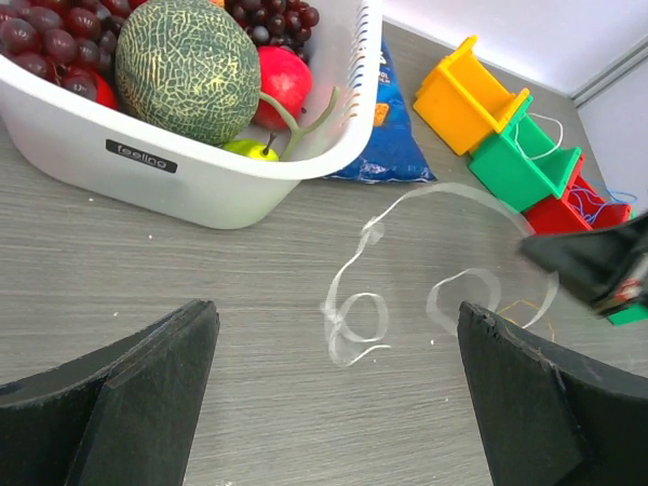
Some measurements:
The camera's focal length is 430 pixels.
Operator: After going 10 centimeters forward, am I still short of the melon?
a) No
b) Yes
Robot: b
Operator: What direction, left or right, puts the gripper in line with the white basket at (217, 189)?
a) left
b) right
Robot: a
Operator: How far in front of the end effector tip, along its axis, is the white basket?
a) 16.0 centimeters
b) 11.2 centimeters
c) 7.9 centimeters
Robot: a
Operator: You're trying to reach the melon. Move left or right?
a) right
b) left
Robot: b
